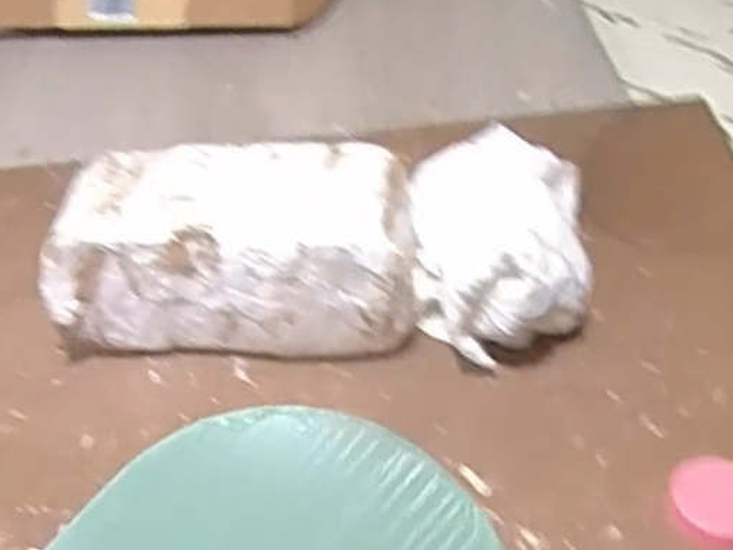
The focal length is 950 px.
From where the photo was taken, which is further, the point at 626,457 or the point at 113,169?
the point at 113,169

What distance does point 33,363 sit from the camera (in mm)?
673

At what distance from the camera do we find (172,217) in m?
0.61

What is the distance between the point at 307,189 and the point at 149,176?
11.5 centimetres

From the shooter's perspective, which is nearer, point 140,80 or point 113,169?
point 113,169

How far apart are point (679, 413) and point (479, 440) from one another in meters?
0.12

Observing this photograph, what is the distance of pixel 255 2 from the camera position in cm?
95.3

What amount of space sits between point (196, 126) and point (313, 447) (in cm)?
65.2

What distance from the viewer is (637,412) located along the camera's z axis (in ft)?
1.98

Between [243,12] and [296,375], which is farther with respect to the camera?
[243,12]

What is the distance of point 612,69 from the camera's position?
35.72 inches

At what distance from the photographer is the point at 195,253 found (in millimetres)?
604

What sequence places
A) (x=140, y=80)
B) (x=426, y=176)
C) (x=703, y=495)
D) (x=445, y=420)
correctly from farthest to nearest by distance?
(x=140, y=80), (x=426, y=176), (x=445, y=420), (x=703, y=495)

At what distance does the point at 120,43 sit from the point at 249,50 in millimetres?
139

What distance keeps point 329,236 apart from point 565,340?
18.1 cm

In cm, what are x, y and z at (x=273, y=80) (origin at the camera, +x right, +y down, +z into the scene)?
(-9.0, -18.9, 91.6)

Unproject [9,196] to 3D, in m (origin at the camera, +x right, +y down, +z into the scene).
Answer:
(-0.316, -0.070, 0.821)

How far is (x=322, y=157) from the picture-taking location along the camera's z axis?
0.65 m

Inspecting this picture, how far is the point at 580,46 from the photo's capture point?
94.0 centimetres

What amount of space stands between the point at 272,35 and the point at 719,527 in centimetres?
64.6

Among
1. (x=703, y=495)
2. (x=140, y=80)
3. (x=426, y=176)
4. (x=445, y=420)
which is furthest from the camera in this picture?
(x=140, y=80)

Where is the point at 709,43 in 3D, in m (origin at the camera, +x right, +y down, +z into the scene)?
(0.337, -0.228, 0.954)

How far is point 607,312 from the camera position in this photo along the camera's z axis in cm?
66.6
